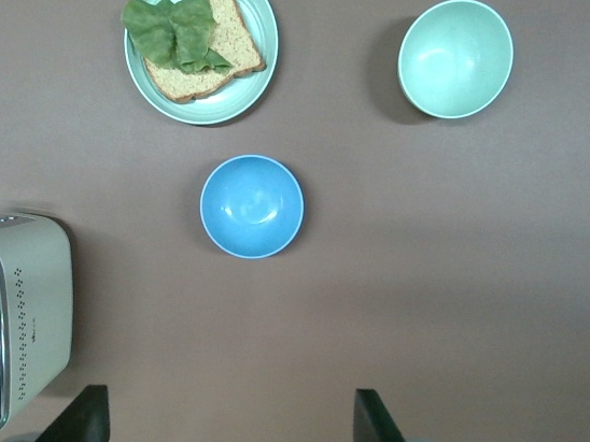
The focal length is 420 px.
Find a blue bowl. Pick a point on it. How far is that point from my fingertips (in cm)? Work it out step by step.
Where the fingertips would meet: pixel (232, 411), depth ≈ 16.4 cm
Blue bowl: pixel (251, 198), depth ≈ 58.4 cm
Ahead = object depth - fingertip depth = 58.4 - 16.4 = 42.0 cm
Right of the fingertips ≈ 0.0 cm
Down from the fingertips ≈ -14.0 cm
Distance = √(ahead² + right² + down²) = √(42.0² + 0.0² + (-14.0)²) = 44.3 cm
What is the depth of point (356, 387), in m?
0.64
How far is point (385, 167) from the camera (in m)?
0.58
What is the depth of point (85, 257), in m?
0.62
